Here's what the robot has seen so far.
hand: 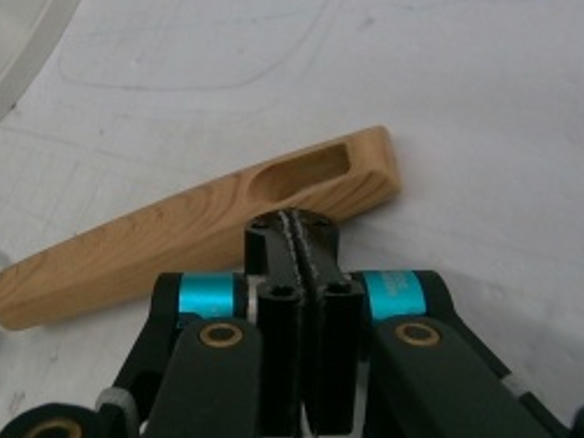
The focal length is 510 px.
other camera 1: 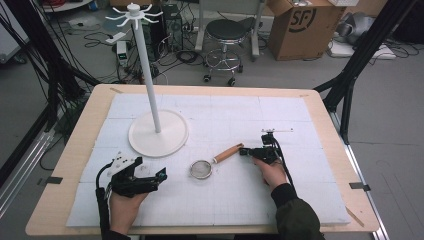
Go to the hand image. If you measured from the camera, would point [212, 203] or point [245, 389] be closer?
point [245, 389]
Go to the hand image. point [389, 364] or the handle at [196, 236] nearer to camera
point [389, 364]
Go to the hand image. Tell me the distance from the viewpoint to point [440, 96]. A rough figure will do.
about 11 cm
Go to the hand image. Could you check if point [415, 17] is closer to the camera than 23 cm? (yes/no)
yes
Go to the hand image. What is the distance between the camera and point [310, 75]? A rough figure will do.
about 13 cm
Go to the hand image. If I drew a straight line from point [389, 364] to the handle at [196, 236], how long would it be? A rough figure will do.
about 5 cm
